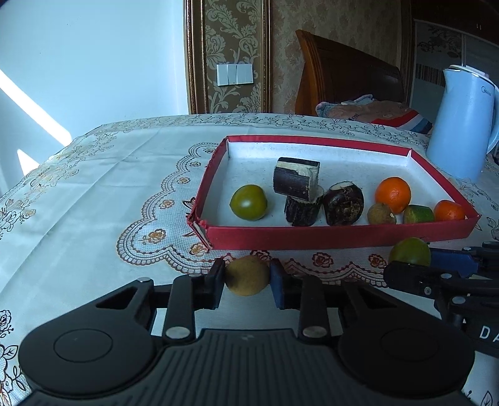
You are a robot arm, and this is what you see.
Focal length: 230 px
Turn the image a quarter turn anticlockwise: which of the small tan-brown round fruit at 247,275 or the green chunk at 419,214 is then nearer the left-hand edge? Return JSON.
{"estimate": "the green chunk"}
To increase the gap between the green fruit at 249,202 and the green chunk at 419,214 by moving only the green fruit at 249,202, do I sweep it right or left in the image? Return JSON.
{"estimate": "left"}
Which side edge of the image, right or left, would the red tray at 340,239 reach first if pushed sideways along the shortest route out? Return JSON.
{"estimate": "right"}
Would you need to subtract from the red tray at 340,239's x-coordinate to reach the centre's x? Return JSON.
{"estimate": "yes"}
Turn the image a quarter turn anticlockwise: which of the small tan-brown round fruit at 247,275 or the green chunk at 419,214 is then nearer the right-hand edge? Return JSON.
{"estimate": "the small tan-brown round fruit"}
If a torch held at the camera lights two identical objects, which ends up lit more weakly, the small tan-brown round fruit at 247,275 or the green fruit at 249,202? Return JSON.
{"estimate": "the green fruit"}
